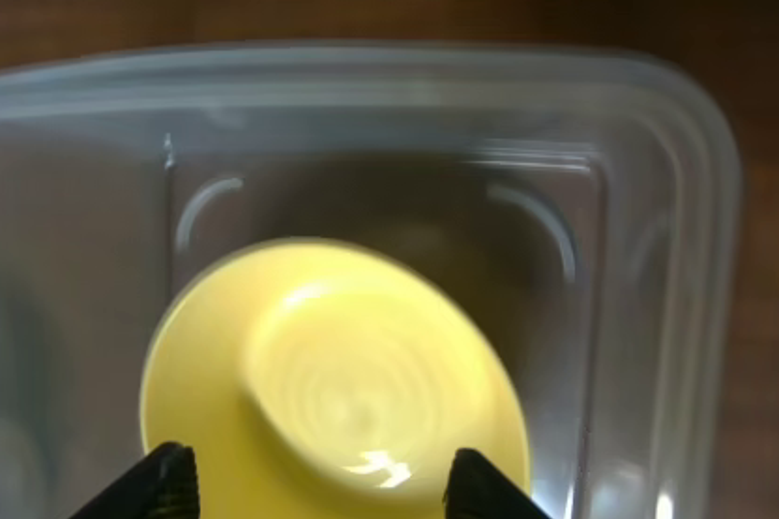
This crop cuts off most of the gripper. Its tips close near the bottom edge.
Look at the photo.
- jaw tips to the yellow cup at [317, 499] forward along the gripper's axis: 7 cm
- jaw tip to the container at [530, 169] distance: 13 cm
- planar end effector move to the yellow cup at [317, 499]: 0 cm to the right, 7 cm down
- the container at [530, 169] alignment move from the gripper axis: 7 cm to the right, 2 cm up
